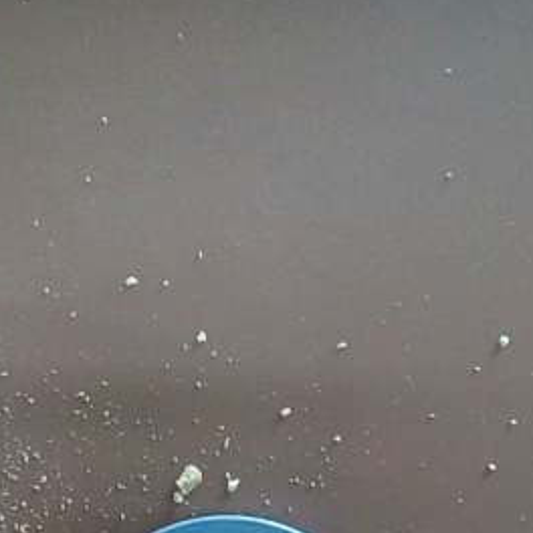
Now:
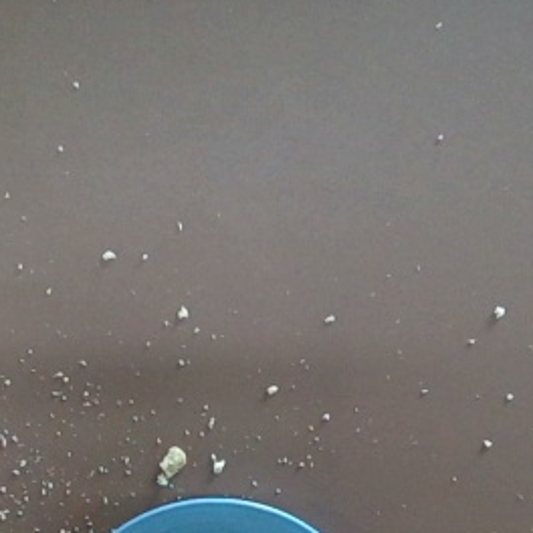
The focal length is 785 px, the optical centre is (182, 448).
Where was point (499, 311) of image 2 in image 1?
[504, 340]
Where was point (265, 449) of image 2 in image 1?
[277, 468]
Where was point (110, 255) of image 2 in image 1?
[132, 281]
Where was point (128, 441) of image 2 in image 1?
[145, 459]
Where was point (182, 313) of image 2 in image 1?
[200, 337]
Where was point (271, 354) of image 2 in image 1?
[285, 377]
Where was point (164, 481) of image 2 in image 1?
[180, 498]
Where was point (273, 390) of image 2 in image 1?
[286, 412]
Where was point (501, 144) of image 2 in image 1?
[507, 182]
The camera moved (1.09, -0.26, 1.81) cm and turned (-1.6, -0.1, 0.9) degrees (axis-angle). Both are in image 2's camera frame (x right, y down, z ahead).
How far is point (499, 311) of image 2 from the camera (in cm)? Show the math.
Match in image 1: (504, 340)
Lens distortion: small
With the camera's turn undone = (504, 340) rotated by (1.6, 0.1, -0.9) degrees = (505, 312)
Disparity in x = 505 - 499 = 6 px, too small to triangulate
Depth by eye ≈ 45.7 cm
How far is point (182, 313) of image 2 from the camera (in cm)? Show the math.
Match in image 1: (200, 337)
Lens distortion: small
With the camera's turn undone = (200, 337) rotated by (1.6, 0.1, -0.9) degrees = (200, 314)
Disparity in x = 200 - 182 = 18 px
Pixels from centre = 200 - 182 = 18 px
Depth = (focal length * move right - pixels from centre * move ahead) / disparity = (785 * 1.09 - 18 * 1.81) / 18 = (855.65 - 32.58) / 18 = 823.07 / 18 = 45.7 cm
